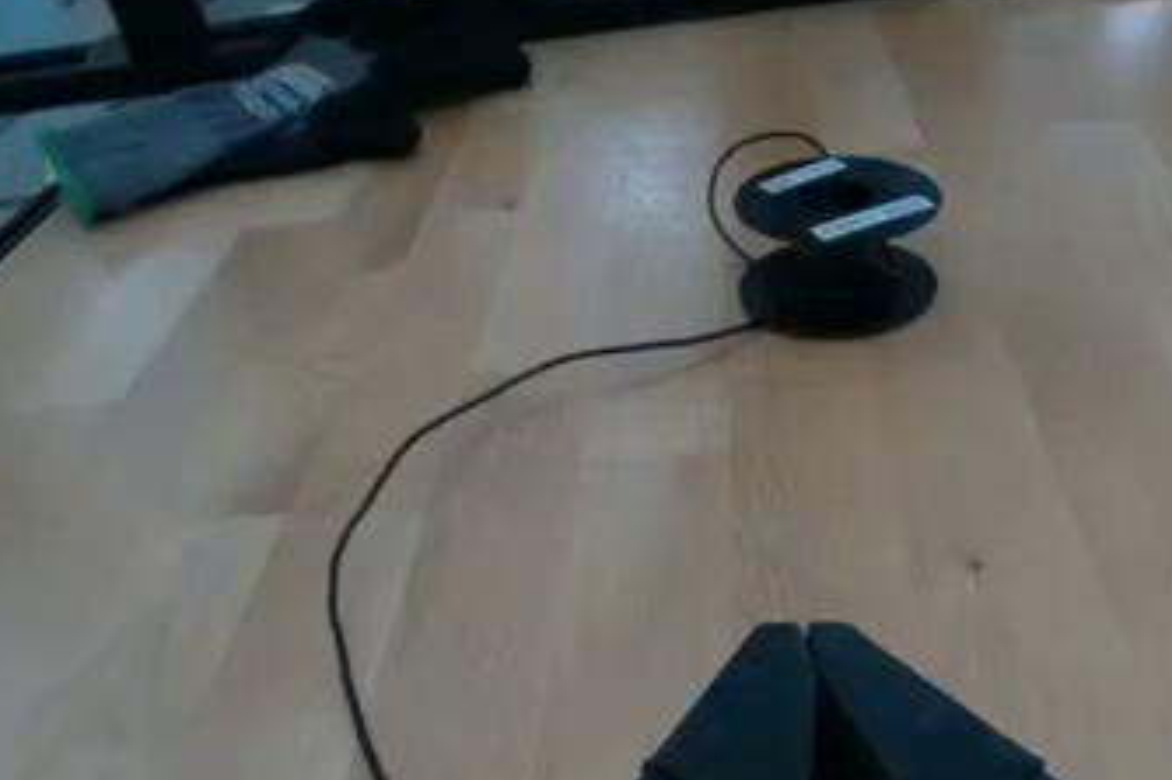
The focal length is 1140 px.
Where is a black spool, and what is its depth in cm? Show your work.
Position in the image: (837, 288)
Opposite edges: (837, 159), (837, 337)
Apparent size = 337 − 159 = 178 px
Physical size ≈ 6.1 cm
Depth = focal length × physical size ÷ apparent size = 1140 × 6.1 ÷ 178 = 39.1 cm
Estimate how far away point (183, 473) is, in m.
0.354
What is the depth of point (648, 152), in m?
0.511
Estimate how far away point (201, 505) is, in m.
0.340
